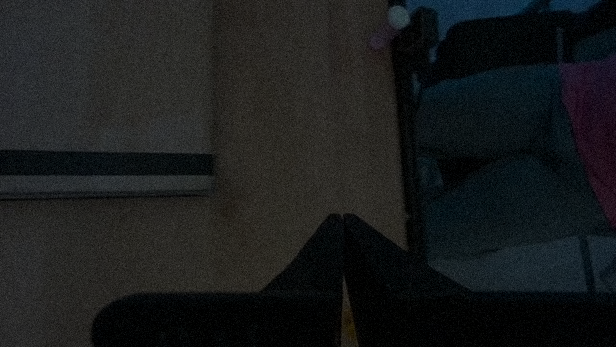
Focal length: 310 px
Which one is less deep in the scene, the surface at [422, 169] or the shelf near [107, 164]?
shelf near [107, 164]
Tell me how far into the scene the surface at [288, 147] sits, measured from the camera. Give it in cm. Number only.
36.1
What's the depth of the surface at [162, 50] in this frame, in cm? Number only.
28.9
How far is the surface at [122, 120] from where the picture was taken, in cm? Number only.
27.0
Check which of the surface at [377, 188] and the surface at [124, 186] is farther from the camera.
surface at [377, 188]
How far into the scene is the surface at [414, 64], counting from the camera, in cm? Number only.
41.2
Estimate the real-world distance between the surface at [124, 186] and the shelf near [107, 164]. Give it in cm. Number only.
2.3
